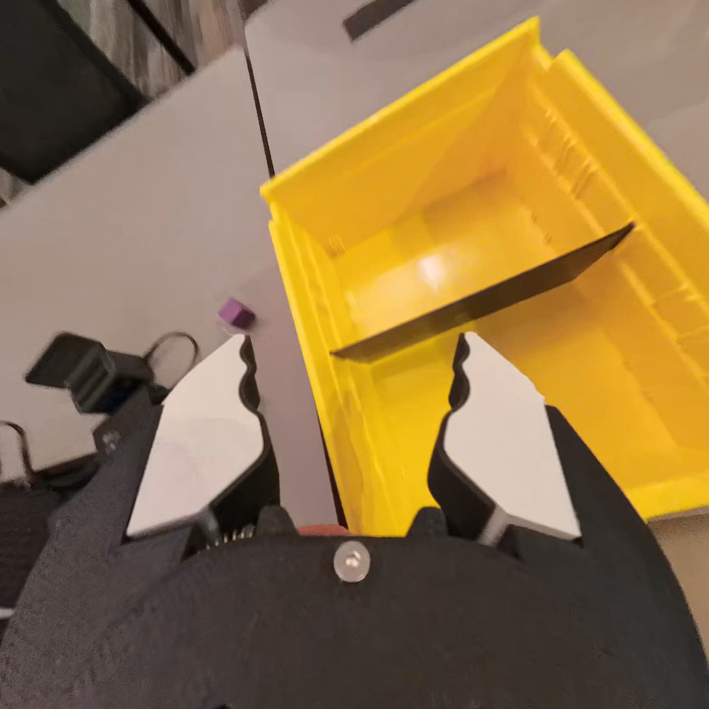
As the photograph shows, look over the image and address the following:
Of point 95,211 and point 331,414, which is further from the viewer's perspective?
point 95,211

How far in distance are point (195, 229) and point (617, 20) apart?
504 millimetres

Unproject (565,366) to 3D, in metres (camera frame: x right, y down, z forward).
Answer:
(0.163, 0.010, 0.230)

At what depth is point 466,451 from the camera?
7.2 cm

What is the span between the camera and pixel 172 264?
42.1 cm

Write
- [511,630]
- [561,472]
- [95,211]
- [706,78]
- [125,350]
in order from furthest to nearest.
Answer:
[95,211] → [125,350] → [706,78] → [561,472] → [511,630]

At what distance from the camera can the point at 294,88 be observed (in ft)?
1.314

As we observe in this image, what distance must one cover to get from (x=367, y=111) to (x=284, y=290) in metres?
0.232

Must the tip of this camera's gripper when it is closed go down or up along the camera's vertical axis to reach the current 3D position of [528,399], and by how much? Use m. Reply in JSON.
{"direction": "down", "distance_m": 0.024}

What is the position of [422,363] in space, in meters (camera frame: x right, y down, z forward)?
(0.061, 0.008, 0.268)

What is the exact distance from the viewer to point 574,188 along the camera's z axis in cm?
20.5

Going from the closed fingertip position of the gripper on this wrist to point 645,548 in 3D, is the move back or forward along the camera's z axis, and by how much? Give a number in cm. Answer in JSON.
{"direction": "back", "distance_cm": 8.8}

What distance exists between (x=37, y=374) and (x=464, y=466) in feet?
1.562

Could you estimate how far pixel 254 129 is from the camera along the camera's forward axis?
417mm

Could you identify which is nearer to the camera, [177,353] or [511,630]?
[511,630]

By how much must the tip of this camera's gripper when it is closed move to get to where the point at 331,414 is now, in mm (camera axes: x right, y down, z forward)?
(-15, 48, 46)

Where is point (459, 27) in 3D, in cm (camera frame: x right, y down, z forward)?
(11.7, -36.3, 32.9)

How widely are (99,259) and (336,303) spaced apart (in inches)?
17.84

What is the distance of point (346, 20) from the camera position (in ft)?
1.289

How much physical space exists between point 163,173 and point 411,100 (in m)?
0.439

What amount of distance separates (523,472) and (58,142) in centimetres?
119.4

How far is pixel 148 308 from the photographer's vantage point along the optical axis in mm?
420

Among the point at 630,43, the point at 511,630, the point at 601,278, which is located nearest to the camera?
the point at 511,630

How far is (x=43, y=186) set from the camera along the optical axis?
1.952 ft

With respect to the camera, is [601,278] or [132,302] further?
[132,302]

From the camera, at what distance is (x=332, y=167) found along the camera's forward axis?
232 mm

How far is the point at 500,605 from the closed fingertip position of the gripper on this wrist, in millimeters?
112
